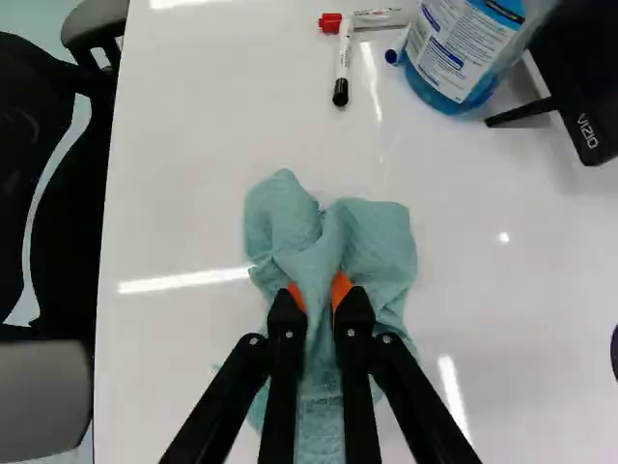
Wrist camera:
> Where along the depth axis is the surface at 366,128, counting from the camera? Tell me briefly.
Depth: 0.258 m.
> Please tell me the depth of the surface at 465,136 as seen from the camera. Tell me briefly.
Looks like 0.255 m.
> Tell which is farther away: the surface at 289,12 or the surface at 531,340. Answer in a sentence.
The surface at 289,12 is the farther one.
> Depth to the surface at 471,357, please. Tell me briefly.
Somewhere near 0.199 m.
